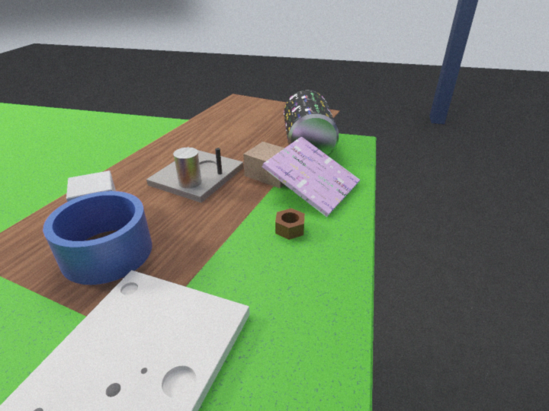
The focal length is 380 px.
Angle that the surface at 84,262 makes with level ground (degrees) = 90
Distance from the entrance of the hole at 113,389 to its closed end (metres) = 0.01
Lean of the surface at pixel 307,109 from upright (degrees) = 77
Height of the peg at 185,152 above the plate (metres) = 0.04
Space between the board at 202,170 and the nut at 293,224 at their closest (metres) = 0.10
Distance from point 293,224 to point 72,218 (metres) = 0.23
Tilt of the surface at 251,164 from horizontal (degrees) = 90
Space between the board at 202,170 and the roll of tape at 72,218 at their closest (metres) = 0.08
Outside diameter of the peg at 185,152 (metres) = 0.03
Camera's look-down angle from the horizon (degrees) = 35
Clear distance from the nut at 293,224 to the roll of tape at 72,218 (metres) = 0.13
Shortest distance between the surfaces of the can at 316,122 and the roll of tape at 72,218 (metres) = 0.23
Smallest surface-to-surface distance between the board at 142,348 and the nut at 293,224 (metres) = 0.11
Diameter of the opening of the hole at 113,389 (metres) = 0.01
